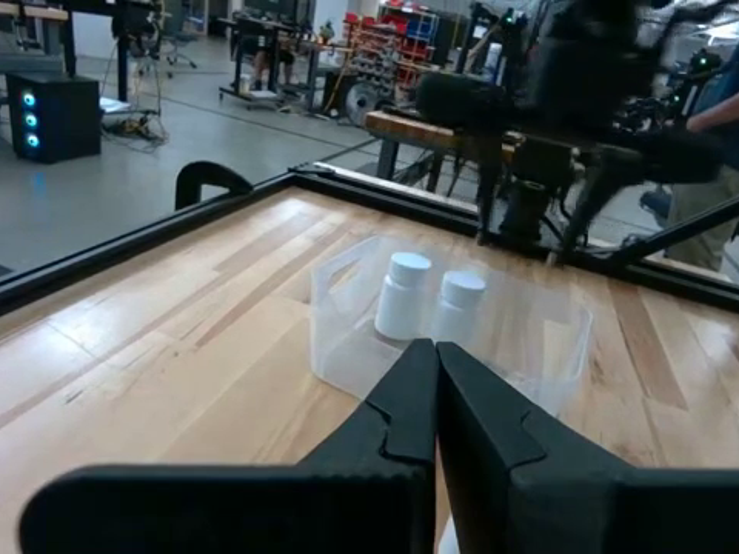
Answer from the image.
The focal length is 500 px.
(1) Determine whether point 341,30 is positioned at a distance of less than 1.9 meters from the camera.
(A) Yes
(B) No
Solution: B
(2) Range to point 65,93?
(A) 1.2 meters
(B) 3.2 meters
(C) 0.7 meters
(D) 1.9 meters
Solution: B
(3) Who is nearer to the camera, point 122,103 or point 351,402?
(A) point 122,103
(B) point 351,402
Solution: B
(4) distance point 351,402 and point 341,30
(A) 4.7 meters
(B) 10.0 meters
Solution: A
